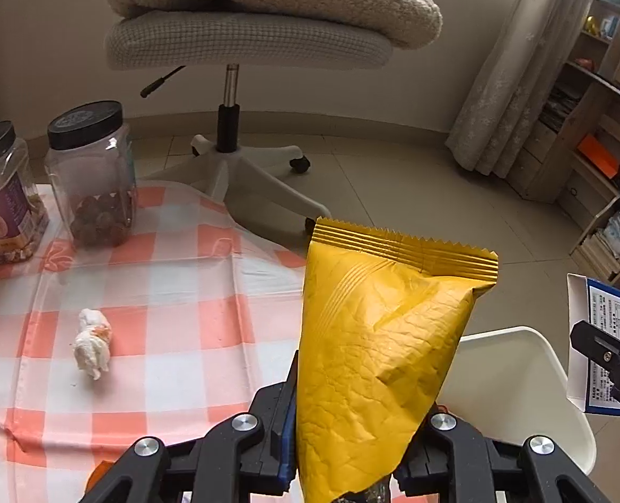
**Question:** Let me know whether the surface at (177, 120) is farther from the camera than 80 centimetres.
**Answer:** Yes

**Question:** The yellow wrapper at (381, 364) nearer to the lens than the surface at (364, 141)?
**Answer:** Yes

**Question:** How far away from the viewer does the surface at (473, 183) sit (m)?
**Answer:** 1.271 metres

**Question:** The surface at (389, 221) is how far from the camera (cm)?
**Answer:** 93.6 centimetres

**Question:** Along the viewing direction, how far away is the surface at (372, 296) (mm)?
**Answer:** 83 millimetres

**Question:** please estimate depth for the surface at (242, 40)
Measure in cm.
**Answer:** 35.4 centimetres

